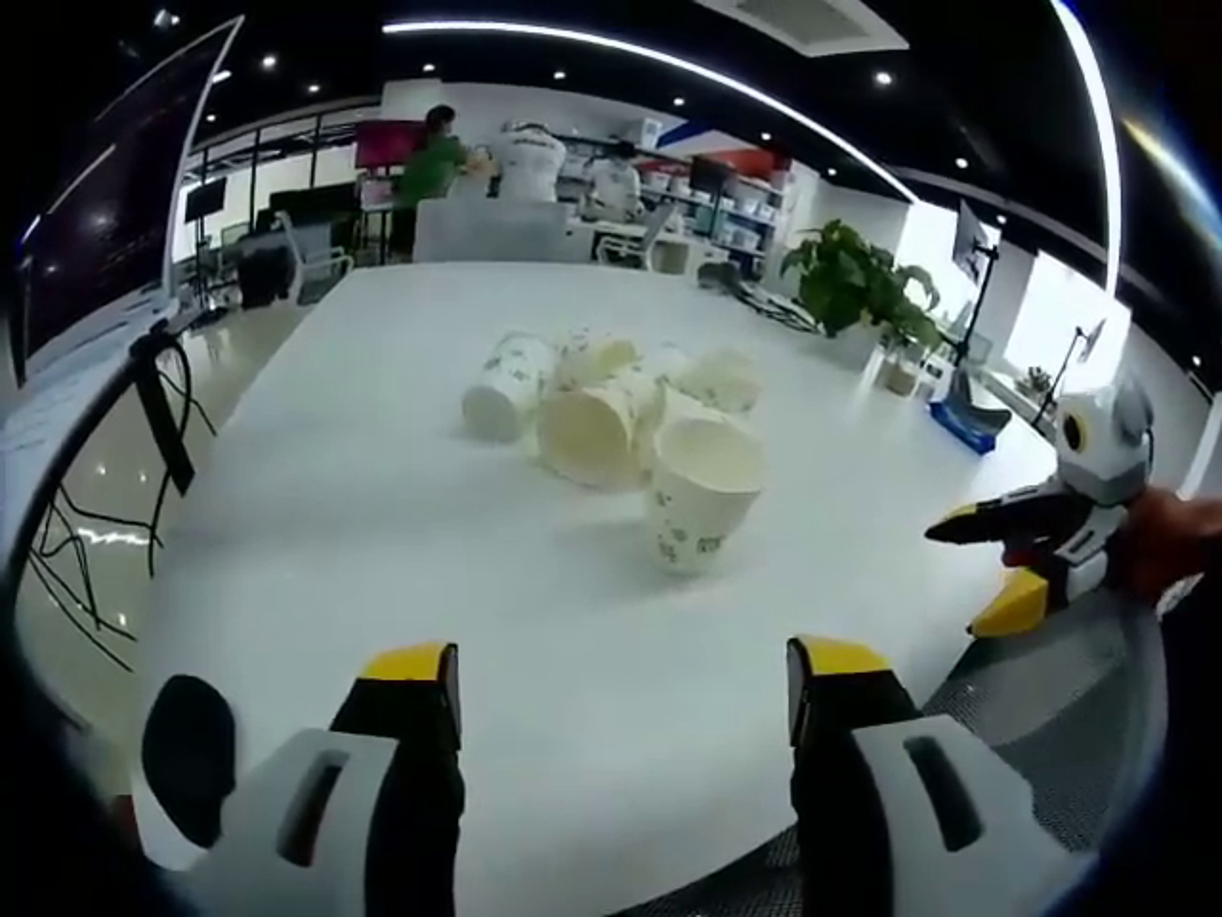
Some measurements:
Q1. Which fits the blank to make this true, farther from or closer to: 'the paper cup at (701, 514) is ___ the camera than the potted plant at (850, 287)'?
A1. closer to

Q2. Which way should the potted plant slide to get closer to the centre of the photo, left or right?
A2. left

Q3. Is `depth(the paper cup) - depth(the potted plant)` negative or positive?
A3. negative

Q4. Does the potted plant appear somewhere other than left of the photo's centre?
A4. yes

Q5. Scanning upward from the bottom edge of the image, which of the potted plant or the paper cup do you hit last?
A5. the potted plant

